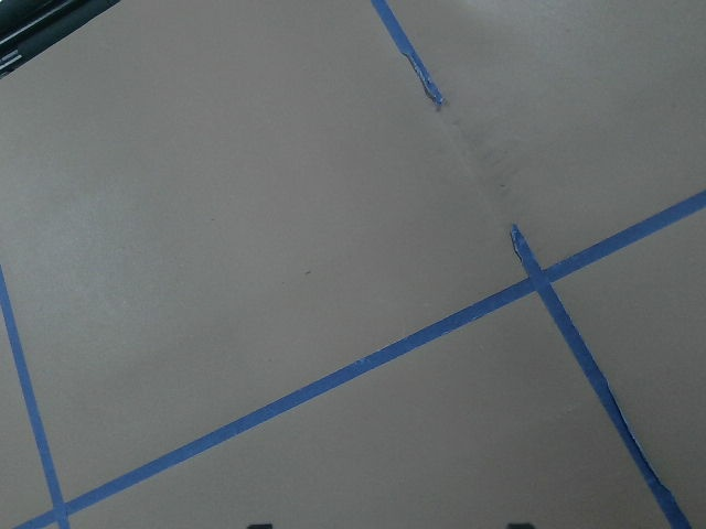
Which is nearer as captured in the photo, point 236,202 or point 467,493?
point 467,493

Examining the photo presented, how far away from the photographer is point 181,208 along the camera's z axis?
1.378 feet

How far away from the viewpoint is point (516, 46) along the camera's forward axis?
0.376m

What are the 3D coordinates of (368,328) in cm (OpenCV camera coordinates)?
(1.1, 4.4, 36.7)

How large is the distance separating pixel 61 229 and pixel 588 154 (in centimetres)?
42.8

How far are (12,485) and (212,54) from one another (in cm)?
39.3

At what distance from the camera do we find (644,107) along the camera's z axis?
0.348 metres

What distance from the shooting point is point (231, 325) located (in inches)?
15.44

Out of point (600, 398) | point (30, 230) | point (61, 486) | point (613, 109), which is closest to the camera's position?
point (600, 398)

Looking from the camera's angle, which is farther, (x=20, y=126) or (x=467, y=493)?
(x=20, y=126)

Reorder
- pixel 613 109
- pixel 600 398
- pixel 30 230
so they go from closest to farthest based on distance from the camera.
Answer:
pixel 600 398 → pixel 613 109 → pixel 30 230

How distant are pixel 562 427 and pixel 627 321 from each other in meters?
0.080

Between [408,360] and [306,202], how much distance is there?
14.3cm

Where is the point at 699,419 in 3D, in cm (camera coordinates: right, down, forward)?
(21.0, 9.2, 30.9)

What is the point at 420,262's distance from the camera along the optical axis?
1.200 feet

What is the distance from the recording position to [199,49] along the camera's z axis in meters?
0.443

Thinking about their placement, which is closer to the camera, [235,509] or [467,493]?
[467,493]

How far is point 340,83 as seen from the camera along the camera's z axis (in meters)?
0.405

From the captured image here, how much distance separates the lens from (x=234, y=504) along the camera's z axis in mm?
368

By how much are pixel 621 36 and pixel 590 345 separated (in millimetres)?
218

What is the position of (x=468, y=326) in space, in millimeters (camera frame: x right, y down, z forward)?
(78, 41, 351)

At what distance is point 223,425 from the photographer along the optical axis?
14.97 inches

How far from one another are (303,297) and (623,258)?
0.723 ft
